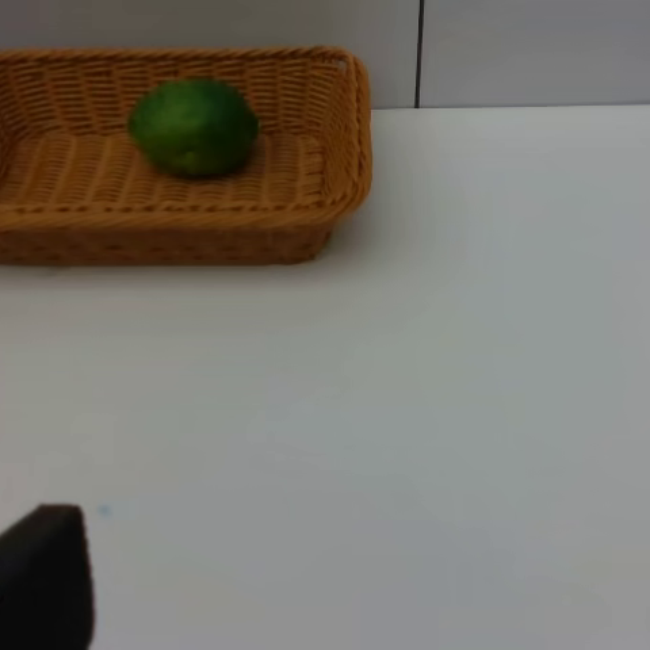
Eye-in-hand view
Question: Reply with right or left: which side of the basket seen at (x=34, y=176) is the green fruit seen at (x=194, y=127) on in the image?
Answer: Right.

Question: Based on the image, is the green fruit seen at (x=194, y=127) more than 0.14 m across?
Answer: No.

